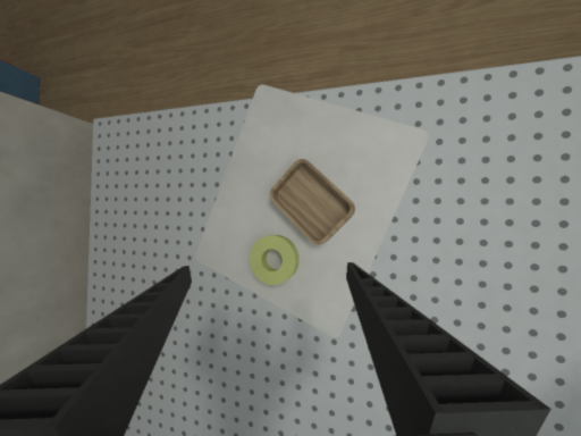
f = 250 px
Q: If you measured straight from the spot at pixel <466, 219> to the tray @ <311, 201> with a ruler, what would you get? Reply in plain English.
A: Straight-line distance, the spot at pixel <466, 219> to the tray @ <311, 201>: 19.1 centimetres.
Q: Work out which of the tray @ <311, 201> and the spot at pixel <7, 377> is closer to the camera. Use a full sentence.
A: In the comparison between the tray @ <311, 201> and the spot at pixel <7, 377>, the closer to the camera is the tray @ <311, 201>.
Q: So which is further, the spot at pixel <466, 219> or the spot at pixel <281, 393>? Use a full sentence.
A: Between the spot at pixel <466, 219> and the spot at pixel <281, 393>, the more distant from the lens is the spot at pixel <281, 393>.
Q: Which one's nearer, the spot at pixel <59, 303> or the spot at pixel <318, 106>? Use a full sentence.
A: For the spot at pixel <59, 303> versus the spot at pixel <318, 106>, closer to the camera is the spot at pixel <318, 106>.
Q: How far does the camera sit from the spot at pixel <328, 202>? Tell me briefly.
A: The depth of the spot at pixel <328, 202> is 35.3 centimetres.
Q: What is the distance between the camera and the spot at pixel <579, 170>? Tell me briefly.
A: The depth of the spot at pixel <579, 170> is 27.4 centimetres.
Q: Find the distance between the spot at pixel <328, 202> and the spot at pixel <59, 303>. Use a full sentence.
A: Taking depth into account, the spot at pixel <328, 202> and the spot at pixel <59, 303> are 57.1 centimetres apart.
